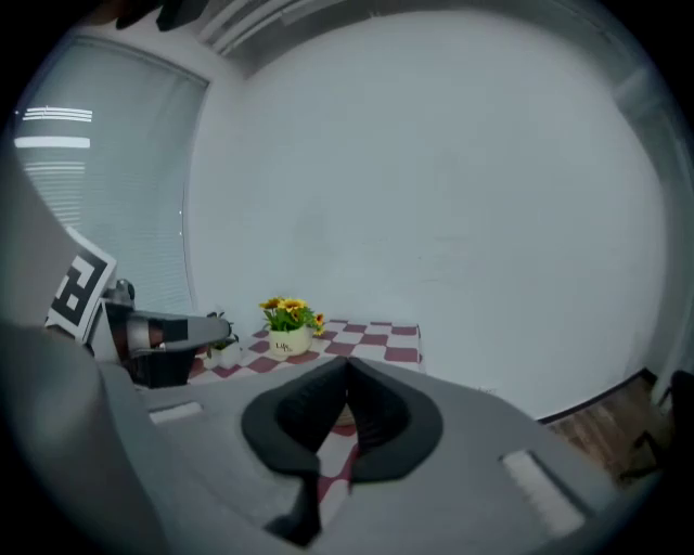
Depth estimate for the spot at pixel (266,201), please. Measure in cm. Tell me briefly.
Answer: About 71.8 centimeters from the camera.
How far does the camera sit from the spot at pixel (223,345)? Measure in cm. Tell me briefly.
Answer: The camera is 36.0 centimeters from the spot at pixel (223,345).
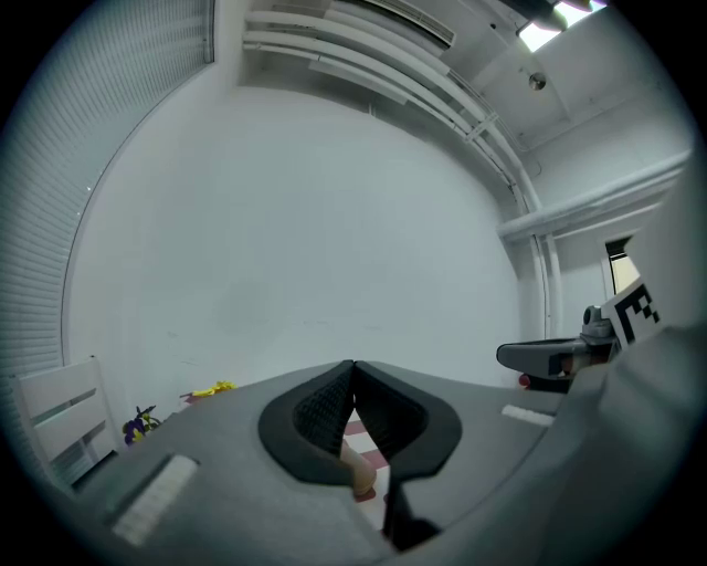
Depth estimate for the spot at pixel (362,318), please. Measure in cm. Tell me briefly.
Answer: About 69.8 centimeters from the camera.
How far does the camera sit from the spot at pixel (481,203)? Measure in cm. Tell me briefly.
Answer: The camera is 135.6 centimeters from the spot at pixel (481,203).
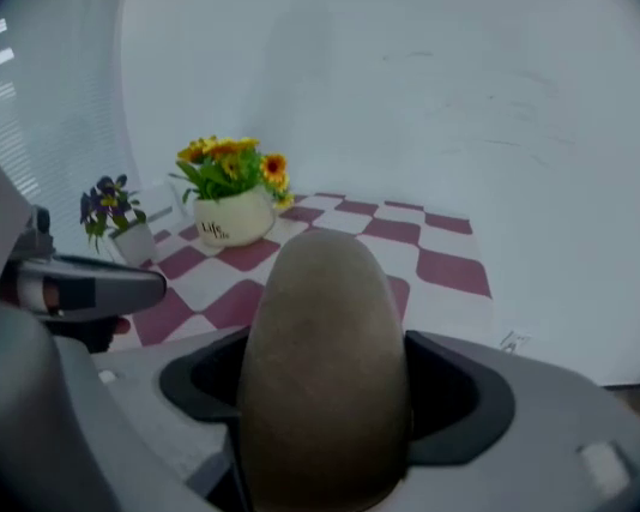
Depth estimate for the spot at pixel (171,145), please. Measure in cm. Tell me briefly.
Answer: About 58.8 centimeters from the camera.
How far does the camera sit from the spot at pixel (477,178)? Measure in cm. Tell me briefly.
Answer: The camera is 25.2 centimeters from the spot at pixel (477,178).
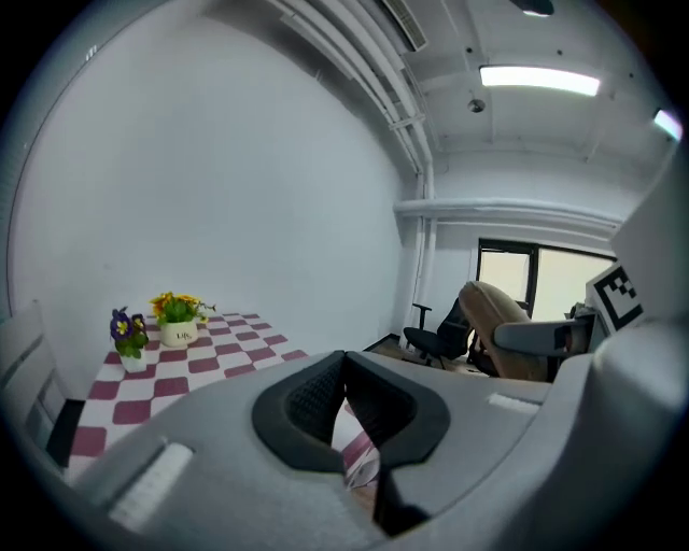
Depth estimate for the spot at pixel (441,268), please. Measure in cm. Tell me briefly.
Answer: About 207.2 centimeters from the camera.
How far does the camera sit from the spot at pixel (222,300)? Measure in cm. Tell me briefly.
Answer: The camera is 67.8 centimeters from the spot at pixel (222,300).
